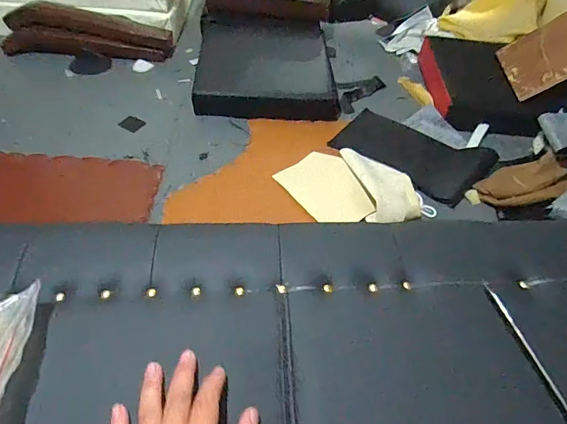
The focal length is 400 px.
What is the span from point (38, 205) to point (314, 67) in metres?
0.972

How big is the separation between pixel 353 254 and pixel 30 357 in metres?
0.344

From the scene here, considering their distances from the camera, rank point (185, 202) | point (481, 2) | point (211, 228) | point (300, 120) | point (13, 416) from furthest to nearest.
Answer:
point (481, 2), point (300, 120), point (185, 202), point (211, 228), point (13, 416)

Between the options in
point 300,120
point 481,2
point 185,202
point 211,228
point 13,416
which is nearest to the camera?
point 13,416

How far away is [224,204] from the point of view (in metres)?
1.077

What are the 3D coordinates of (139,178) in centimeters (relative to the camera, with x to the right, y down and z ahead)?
(-39.9, -9.3, 111.6)

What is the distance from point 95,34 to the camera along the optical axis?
1518 millimetres

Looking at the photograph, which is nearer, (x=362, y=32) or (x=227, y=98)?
(x=227, y=98)

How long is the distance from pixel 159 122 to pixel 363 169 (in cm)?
66.1

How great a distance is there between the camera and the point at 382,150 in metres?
1.180

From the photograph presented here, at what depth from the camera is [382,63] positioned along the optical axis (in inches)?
61.30

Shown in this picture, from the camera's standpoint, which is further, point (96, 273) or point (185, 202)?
point (185, 202)

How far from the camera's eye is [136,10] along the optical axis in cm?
152.0

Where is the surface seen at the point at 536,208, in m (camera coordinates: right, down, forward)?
(0.663, -0.008, 1.058)

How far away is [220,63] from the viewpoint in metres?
1.457

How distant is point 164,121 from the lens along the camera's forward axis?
1287mm

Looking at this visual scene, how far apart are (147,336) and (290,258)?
175 mm

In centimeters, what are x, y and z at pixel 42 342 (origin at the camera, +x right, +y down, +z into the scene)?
(-23.5, 12.7, 39.3)

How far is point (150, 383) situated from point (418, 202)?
87.7 cm

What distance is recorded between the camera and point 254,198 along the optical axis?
1.088 m

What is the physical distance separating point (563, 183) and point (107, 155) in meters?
1.283

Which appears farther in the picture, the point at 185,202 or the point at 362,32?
the point at 362,32

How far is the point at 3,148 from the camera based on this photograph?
1.184 m
